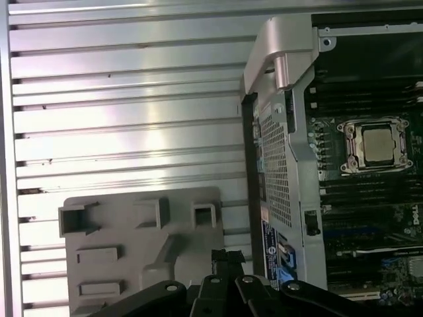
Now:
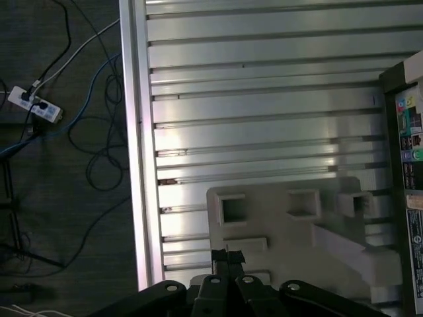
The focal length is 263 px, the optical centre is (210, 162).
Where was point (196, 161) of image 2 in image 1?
[60, 171]
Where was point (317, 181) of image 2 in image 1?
[175, 191]
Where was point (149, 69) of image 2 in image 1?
[13, 80]
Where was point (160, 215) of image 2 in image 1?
[19, 225]
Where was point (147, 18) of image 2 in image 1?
[11, 28]
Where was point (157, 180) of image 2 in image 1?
[18, 190]
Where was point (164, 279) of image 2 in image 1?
[22, 286]
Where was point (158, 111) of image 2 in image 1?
[22, 122]
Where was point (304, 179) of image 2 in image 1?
[164, 188]
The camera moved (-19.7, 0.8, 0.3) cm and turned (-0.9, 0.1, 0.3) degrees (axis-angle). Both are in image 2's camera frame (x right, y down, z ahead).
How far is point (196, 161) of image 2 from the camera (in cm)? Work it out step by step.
In image 1: (60, 171)
Lens distortion: small
Without the rotation = (60, 171) rotated by (0.9, -0.1, -0.3) degrees = (59, 168)
Shift in x = 59 - 196 = -137 px
Pixels from centre = 59 - 210 = -151 px
Depth = (focal length * move right - pixels from centre * move ahead) / shift = (263 * (-19.7) - (-151) * 0.3) / (-137) = (-5181.1 - (-45.3)) / (-137) = -5135.8 / (-137) = 37.5 cm
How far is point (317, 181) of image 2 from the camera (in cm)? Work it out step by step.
In image 1: (175, 191)
Lens distortion: small
Without the rotation = (175, 191) rotated by (0.9, -0.1, -0.3) degrees = (175, 187)
Shift in x = 175 - 317 = -142 px
Pixels from centre = 175 - 210 = -35 px
Depth = (focal length * move right - pixels from centre * move ahead) / shift = (263 * (-19.7) - (-35) * 0.3) / (-142) = (-5181.1 - (-10.5)) / (-142) = -5170.6 / (-142) = 36.4 cm
